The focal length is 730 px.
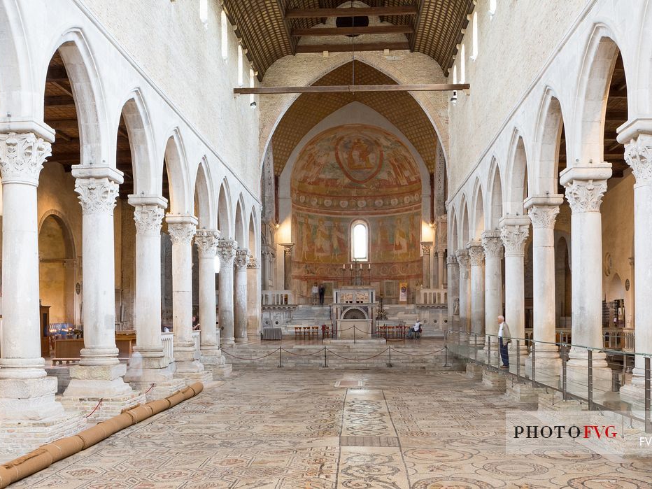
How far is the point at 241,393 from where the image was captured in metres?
17.8

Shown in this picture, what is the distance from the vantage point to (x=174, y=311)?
2016 centimetres

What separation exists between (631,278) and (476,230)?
6825 millimetres

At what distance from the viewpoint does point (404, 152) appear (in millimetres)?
43609

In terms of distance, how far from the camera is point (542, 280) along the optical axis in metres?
16.0

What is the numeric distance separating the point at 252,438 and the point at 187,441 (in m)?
0.99

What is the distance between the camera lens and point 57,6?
1149 cm

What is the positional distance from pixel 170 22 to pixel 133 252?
20.1 meters

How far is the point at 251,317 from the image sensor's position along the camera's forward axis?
105 ft

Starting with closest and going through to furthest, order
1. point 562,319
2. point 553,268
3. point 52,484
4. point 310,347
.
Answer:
1. point 52,484
2. point 553,268
3. point 310,347
4. point 562,319

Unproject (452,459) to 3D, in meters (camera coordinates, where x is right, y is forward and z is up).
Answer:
(1.65, 9.44, -2.79)

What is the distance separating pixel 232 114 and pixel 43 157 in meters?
16.2

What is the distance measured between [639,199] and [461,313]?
20223 mm

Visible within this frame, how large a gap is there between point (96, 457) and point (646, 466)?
23.3 feet

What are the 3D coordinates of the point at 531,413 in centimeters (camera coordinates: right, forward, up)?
(383, 1353, -316)

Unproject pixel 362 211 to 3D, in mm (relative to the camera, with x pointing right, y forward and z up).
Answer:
(2298, 46372, 2094)

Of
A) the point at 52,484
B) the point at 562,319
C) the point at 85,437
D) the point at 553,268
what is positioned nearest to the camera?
the point at 52,484

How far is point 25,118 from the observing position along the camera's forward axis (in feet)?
34.2

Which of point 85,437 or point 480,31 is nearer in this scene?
point 85,437

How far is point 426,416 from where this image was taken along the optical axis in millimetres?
13297

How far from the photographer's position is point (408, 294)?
43884mm

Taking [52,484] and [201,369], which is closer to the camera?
[52,484]
